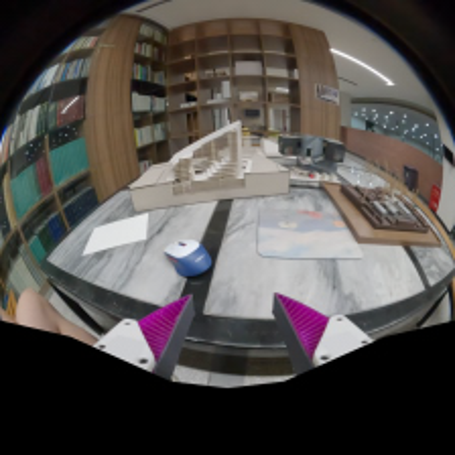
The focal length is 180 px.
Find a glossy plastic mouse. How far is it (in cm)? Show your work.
Location: (189, 258)
Edge pixels: (175, 266), (204, 247)
Size in the image = sqrt((204 - 175)**2 + (266 - 247)**2) = 35 px
Real size ~ 6.5 cm
Distance = focal length * real size / size in the image = 180 * 6.5 / 35 = 33.4 cm
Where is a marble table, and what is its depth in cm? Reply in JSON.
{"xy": [244, 285], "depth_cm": 29.4}
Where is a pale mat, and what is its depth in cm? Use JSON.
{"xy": [309, 240], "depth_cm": 38.2}
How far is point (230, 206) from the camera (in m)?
0.548
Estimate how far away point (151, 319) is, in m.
0.103
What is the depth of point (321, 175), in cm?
74.1
